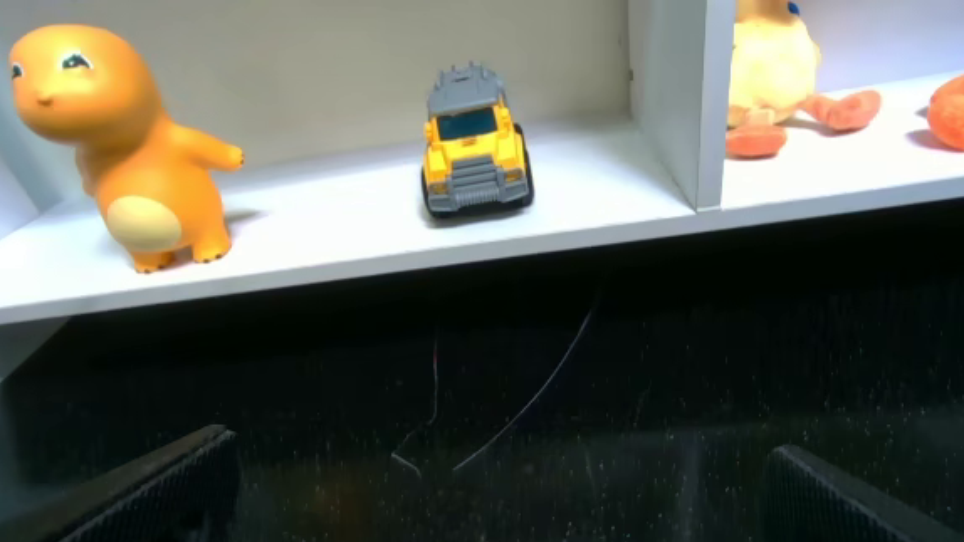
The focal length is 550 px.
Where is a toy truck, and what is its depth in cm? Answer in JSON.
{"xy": [476, 141], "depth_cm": 30.9}
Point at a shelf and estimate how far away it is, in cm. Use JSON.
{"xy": [660, 101], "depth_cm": 32.9}
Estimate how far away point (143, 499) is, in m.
0.074
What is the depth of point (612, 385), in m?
0.318
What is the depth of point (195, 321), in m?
0.465
